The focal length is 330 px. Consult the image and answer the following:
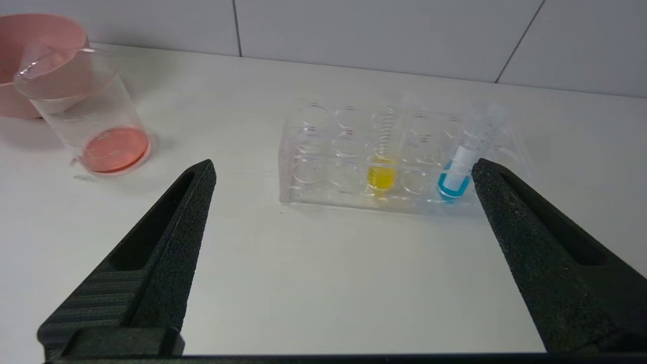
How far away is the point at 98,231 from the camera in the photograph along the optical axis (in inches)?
12.51

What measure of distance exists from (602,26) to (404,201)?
0.367m

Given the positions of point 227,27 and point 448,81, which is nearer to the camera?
point 227,27

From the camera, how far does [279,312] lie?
28.5 cm

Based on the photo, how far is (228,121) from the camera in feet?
1.381

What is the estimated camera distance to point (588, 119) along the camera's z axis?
0.476 m

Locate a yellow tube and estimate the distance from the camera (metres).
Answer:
[382, 162], 0.325 metres

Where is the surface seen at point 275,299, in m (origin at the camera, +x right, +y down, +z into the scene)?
(-0.040, 0.107, 0.292)

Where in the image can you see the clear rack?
(313,167)

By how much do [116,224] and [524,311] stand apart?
15.83 inches

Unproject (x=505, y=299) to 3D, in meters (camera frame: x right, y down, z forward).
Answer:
(0.176, 0.113, 0.307)

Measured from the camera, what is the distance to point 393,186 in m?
0.360

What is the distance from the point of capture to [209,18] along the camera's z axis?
45.6 cm

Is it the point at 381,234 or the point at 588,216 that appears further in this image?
the point at 588,216

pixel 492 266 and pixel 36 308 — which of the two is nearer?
pixel 36 308

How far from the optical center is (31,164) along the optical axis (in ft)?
1.179

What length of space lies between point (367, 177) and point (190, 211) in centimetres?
28.9

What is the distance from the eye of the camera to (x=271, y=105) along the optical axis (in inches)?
17.51

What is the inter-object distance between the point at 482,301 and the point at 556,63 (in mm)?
384
